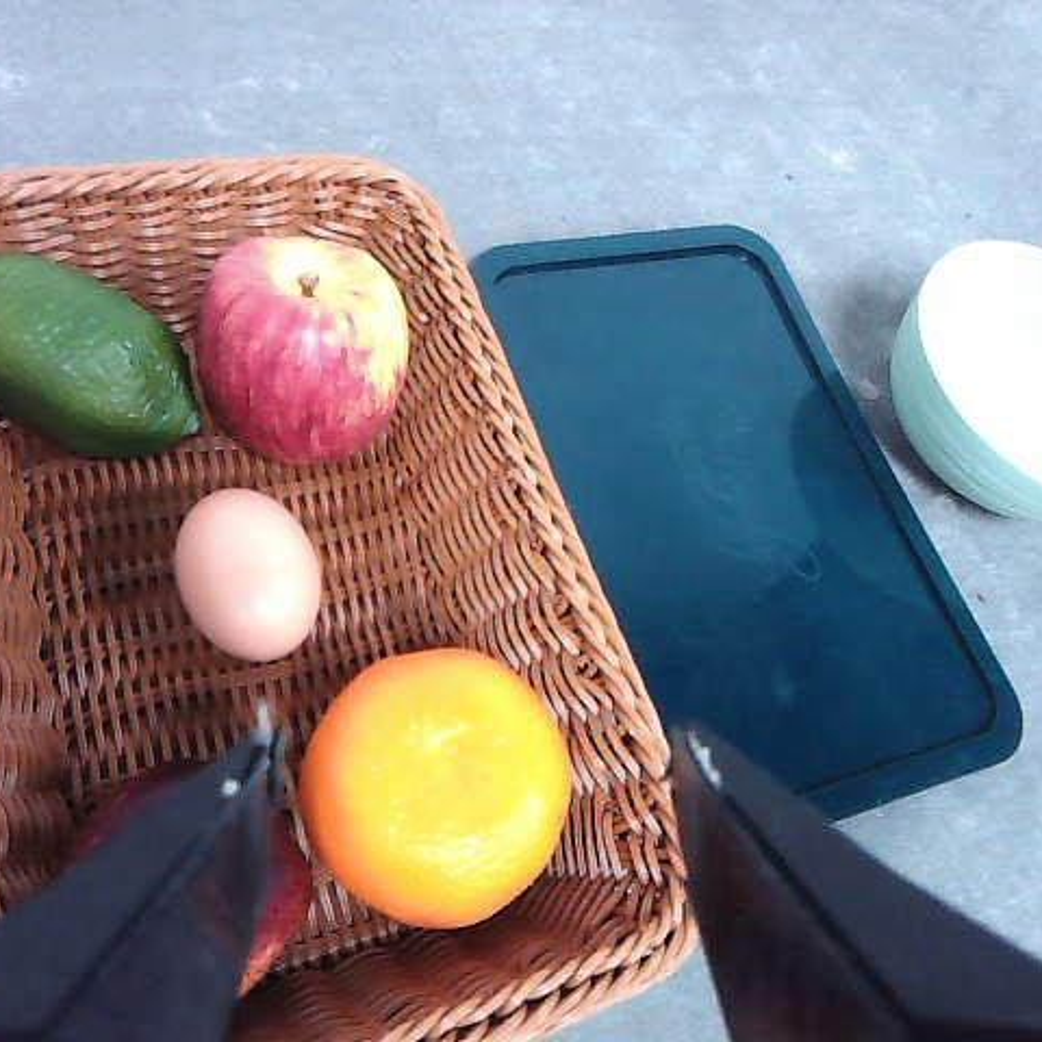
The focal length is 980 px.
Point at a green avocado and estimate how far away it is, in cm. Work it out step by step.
Location: (70, 354)
Endpoints: (32, 431), (109, 287)
Size in the image = √((109 - 32)² + (431 - 287)²) = 163 px
True size ≈ 5.3 cm
Depth = focal length × true size / size in the image = 980 × 5.3 / 163 = 31.9 cm
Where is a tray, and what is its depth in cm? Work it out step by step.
Location: (741, 524)
Endpoints: (588, 240), (891, 799)
Size in the image = √((891 - 588)² + (799 - 240)²) = 636 px
True size ≈ 27.2 cm
Depth = focal length × true size / size in the image = 980 × 27.2 / 636 = 41.9 cm
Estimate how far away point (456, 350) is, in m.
0.351
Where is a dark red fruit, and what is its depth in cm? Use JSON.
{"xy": [287, 880], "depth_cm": 25.3}
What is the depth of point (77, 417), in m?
0.312
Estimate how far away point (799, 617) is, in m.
0.400
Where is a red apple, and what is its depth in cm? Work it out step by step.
Location: (302, 350)
Endpoints: (302, 237), (302, 461)
Size in the image = 461 - 237 = 224 px
True size ≈ 7.6 cm
Depth = focal length × true size / size in the image = 980 × 7.6 / 224 = 33.2 cm
